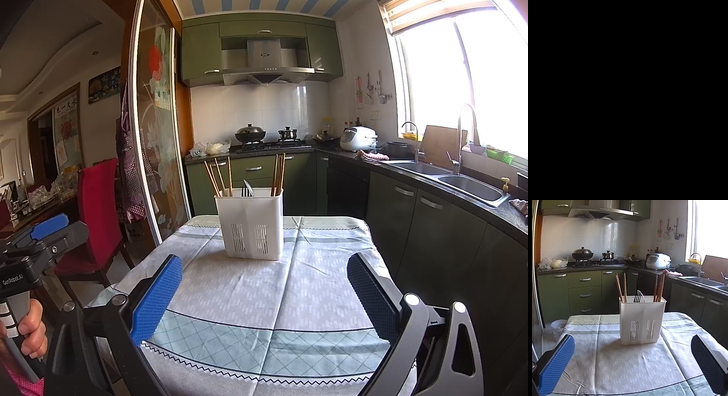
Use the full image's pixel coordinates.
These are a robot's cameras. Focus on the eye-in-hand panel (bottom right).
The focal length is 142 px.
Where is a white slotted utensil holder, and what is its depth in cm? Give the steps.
Location: (642, 322)
Opposite edges: (620, 320), (662, 320)
Span in pixels = 662 − 620 = 42 px
Physical span ≈ 13.8 cm
Depth = focal length × physical span / span in pixels = 142 × 13.8 / 42 = 46.7 cm
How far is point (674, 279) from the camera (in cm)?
130.4
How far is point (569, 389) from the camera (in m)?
0.266
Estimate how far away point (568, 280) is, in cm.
168.3
